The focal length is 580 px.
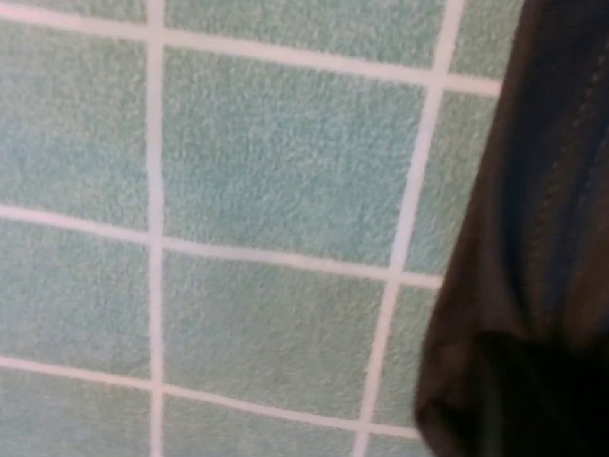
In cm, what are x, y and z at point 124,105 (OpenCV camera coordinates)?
(-3.2, -2.2, 10.6)

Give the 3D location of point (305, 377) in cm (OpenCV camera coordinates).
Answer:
(0.0, 3.3, 12.8)

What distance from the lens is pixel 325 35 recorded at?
0.096 meters

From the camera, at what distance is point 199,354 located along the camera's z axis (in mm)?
129

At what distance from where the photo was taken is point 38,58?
104 mm

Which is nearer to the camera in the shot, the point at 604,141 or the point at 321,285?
the point at 604,141

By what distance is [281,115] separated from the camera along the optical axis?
103mm

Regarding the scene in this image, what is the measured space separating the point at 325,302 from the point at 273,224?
0.066 ft

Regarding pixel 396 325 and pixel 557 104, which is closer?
pixel 557 104

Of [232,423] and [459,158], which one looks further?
[232,423]

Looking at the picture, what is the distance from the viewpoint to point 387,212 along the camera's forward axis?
10.8cm

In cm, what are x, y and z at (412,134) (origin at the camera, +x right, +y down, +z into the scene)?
(1.9, -1.7, 10.1)

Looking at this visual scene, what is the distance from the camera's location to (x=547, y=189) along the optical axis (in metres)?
0.100

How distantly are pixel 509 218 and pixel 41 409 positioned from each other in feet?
0.384

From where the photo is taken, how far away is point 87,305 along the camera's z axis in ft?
0.415

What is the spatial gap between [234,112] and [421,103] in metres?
0.033

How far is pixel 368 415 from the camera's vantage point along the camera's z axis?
0.130 metres

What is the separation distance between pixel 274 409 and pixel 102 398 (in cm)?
4.1

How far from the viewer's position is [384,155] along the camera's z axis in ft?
0.340

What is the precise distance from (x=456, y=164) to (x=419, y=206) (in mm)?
10
